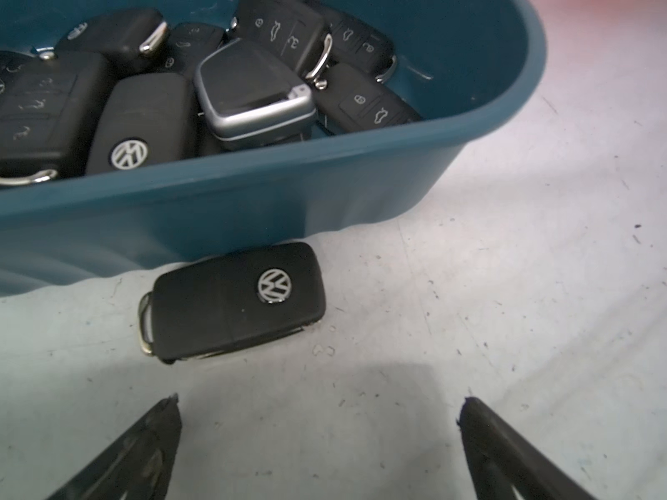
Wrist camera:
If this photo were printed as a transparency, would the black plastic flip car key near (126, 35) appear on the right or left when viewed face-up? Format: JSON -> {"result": "left"}
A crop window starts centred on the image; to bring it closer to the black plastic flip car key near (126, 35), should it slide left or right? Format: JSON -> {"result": "left"}
